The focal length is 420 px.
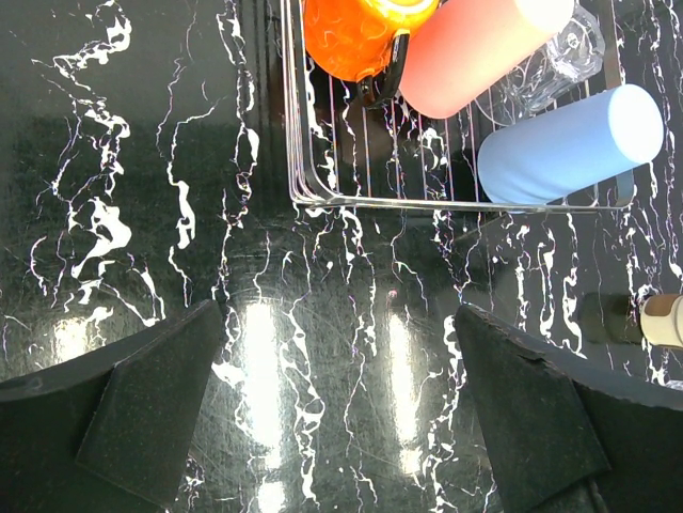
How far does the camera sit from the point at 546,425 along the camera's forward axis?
0.086m

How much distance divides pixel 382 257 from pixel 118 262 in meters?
0.219

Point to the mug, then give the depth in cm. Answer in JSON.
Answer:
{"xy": [352, 32], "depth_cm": 30.0}

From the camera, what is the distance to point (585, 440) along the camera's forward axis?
0.072m

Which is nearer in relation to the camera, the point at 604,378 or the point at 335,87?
the point at 604,378

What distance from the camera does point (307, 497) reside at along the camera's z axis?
0.342 m

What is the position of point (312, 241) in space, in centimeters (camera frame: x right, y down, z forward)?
(-2.7, -1.7, 36.3)

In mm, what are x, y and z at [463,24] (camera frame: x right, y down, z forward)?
(88, -171, 299)

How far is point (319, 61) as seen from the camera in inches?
13.59

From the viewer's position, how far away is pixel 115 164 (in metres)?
0.307

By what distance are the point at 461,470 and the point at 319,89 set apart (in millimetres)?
387

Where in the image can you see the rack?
(304, 160)

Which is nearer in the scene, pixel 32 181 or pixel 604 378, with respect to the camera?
pixel 604 378

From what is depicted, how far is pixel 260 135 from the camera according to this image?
1.160 ft

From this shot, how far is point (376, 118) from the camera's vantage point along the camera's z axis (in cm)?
40.0

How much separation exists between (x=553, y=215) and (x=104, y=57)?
1.546 ft

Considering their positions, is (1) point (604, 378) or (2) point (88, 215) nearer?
(1) point (604, 378)

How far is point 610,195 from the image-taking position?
0.529 metres

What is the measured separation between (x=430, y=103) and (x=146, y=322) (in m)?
0.297
